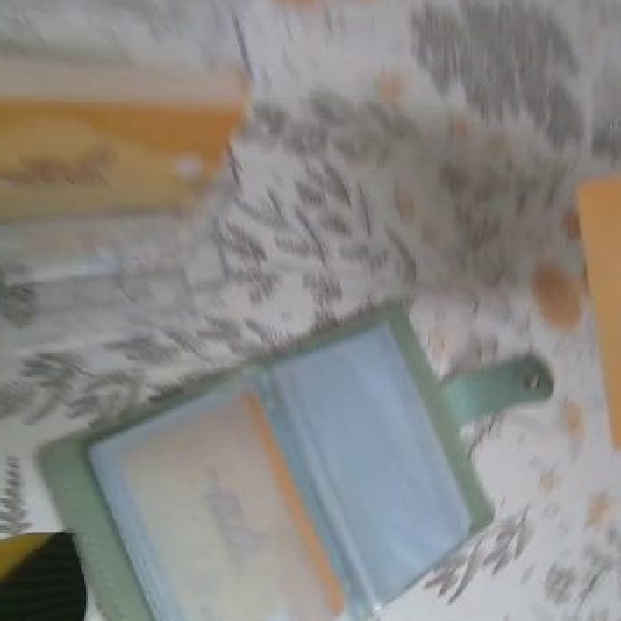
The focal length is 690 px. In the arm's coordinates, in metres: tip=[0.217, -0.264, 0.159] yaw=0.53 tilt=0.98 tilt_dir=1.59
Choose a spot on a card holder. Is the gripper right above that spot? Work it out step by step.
Card holder: pixel (251, 513)
Spot straight below the gripper: (82, 566)
Gap right in the image ≈ 0.052 m
Gap up in the image ≈ 0.017 m
Image right, in the arm's axes = (cos(yaw), sin(yaw)) = (cos(0.53), sin(0.53)) = (0.863, 0.506)
Image up, in the arm's axes = (-sin(yaw), cos(yaw)) = (-0.506, 0.863)
Move = gap right * image right + gap up * image up = 0.052 * (0.863, 0.506) + 0.017 * (-0.506, 0.863) = (0.036, 0.041) m
Target = tip + move = (0.217, -0.264) + (0.036, 0.041) = (0.253, -0.223) m
Length of the move = sqrt(0.036^2 + 0.041^2) = 0.055 m
Lined up (within 0.02 m)? 0.055 >= 0.02, so no
